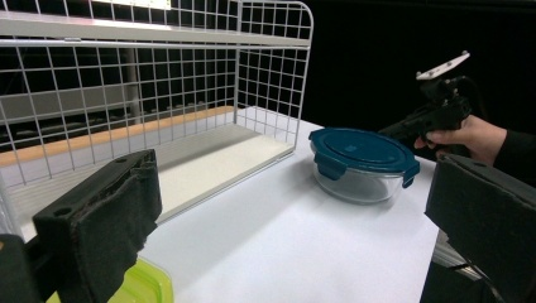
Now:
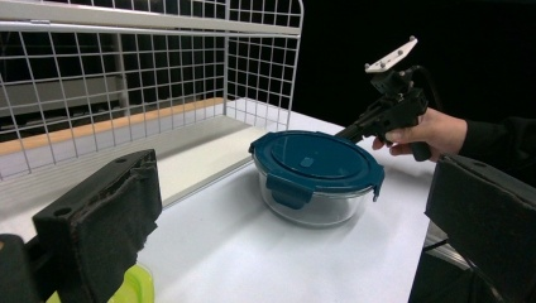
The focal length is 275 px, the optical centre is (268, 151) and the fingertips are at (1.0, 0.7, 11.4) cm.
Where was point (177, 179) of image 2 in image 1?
[191, 185]
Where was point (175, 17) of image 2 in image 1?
[189, 31]
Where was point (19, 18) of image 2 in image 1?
[54, 36]
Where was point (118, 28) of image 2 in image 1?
[137, 43]
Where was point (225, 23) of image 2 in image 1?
[237, 36]
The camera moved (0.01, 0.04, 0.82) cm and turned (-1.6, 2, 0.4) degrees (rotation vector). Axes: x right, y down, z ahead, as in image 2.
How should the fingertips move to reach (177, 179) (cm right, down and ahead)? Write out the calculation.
Same point in image 1: (191, 185)
Lens distortion: small
With the camera's turn undone = (191, 185) rotated by (1.6, -2, -0.4) degrees = (181, 178)
Disparity in x = 181 - 177 = 4 px, too small to triangulate
Estimated depth ~ 34.5 cm
Right of the camera = (x - centre x) * depth / focal length = (177 - 268) * 34.5 / 275 = -11.4 cm
Down from the camera = (y - centre y) * depth / focal length = (179 - 151) * 34.5 / 275 = 3.5 cm
Offset = (right, down, depth) - fingertips = (-11.4, 3.5, 34.5) - (1.0, 0.7, 11.4) = (-12.4, 2.8, 23.1) cm
If I closed now, would that point be between the fingertips? no
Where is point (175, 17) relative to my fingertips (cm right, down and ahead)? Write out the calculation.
Same point in image 1: (189, 31)
Lens distortion: small
With the camera's turn undone = (189, 31) rotated by (1.6, -2, -0.4) degrees = (177, 21)
Disparity in y = 21 - 17 = 4 px, too small to triangulate
Estimated depth ~ 24.4 cm
Right of the camera ~ -8.3 cm
Down from the camera ~ -12.1 cm
Offset = (right, down, depth) - fingertips = (-8.3, -12.1, 24.4) - (1.0, 0.7, 11.4) = (-9.3, -12.8, 13.0) cm
If I closed now, would that point be between the fingertips? no
